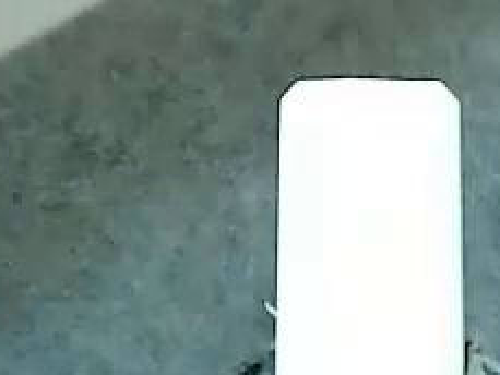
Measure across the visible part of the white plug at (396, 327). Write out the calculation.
Real size ≈ 2.2 cm
Edge pixels: (276, 327), (463, 327)
Apparent size = 463 - 276 = 187 px
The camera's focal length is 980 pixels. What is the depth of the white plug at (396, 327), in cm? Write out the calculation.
Depth = focal length · real size / apparent size = 980 · 2.2 / 187 = 11.5 cm
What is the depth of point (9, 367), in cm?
36.2
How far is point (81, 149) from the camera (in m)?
0.385
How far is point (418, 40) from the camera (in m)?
0.369
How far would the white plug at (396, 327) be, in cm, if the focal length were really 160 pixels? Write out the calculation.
Depth = focal length · real size / apparent size = 160 · 2.2 / 187 = 1.9 cm
